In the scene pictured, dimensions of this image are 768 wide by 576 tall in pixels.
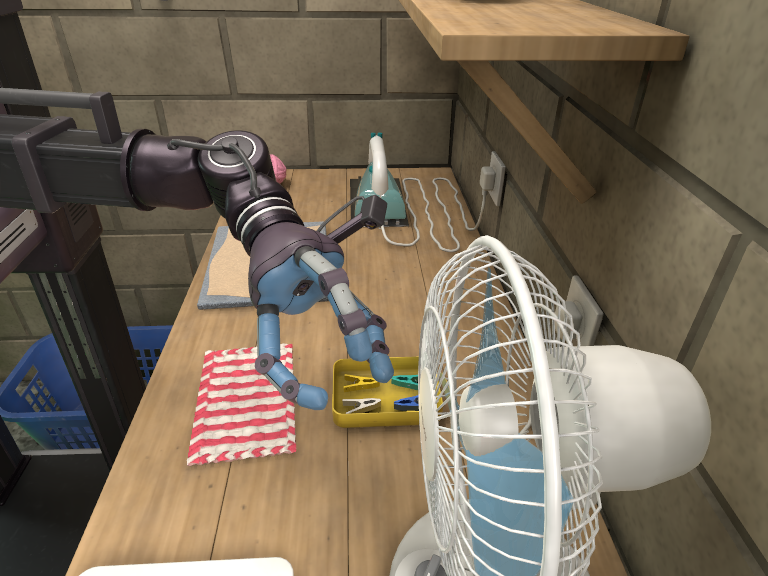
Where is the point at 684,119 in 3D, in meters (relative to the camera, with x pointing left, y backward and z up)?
(-0.263, -0.464, 0.147)

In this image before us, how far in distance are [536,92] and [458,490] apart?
0.705 meters

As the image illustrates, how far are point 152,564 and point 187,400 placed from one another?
249 millimetres

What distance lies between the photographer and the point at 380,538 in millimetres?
590

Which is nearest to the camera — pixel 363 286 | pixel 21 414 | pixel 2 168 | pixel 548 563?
pixel 548 563

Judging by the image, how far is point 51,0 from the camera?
1.260 m

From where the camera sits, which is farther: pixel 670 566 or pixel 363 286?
pixel 363 286

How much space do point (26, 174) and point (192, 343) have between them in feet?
1.294

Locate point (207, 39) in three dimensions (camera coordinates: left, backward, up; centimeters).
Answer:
(44.2, -132.8, 62.2)

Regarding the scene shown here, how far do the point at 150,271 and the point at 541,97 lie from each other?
1.348 m

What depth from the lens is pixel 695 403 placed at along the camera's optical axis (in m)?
0.354

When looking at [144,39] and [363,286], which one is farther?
[144,39]

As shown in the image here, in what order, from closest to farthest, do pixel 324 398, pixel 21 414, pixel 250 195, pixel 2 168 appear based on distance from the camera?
pixel 324 398 < pixel 250 195 < pixel 2 168 < pixel 21 414

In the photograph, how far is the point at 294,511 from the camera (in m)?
0.616

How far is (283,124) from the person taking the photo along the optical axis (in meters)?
1.459

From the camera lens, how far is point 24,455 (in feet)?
4.370

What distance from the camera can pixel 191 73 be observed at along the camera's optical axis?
1370 mm

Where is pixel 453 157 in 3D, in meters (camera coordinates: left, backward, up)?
(-0.199, -1.515, 0.373)

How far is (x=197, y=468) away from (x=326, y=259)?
37.4cm

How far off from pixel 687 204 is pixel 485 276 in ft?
1.894

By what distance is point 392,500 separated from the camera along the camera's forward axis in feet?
2.063

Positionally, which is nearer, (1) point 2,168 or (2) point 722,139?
(2) point 722,139

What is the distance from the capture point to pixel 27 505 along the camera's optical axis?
1239 mm
